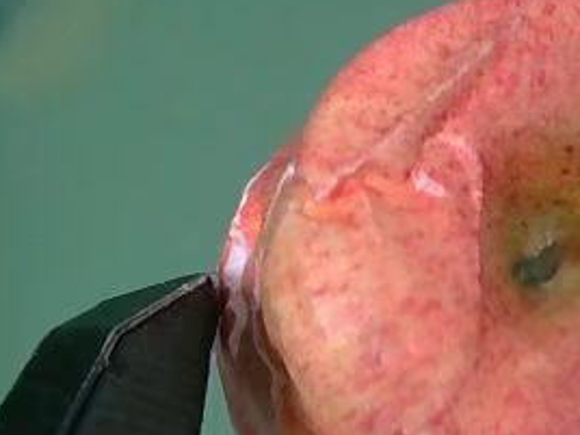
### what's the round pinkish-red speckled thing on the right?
Looks like an apple, possibly a toy one

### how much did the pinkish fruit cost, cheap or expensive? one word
Unknown

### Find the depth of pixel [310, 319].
7.8 centimeters

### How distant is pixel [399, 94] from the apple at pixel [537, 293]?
2.4 centimeters

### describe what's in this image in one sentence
A close-up of a pinkish-red speckled apple with what looks like clear plastic film on it, next to a dark gripper tip at the lower left, against a blurry green background.

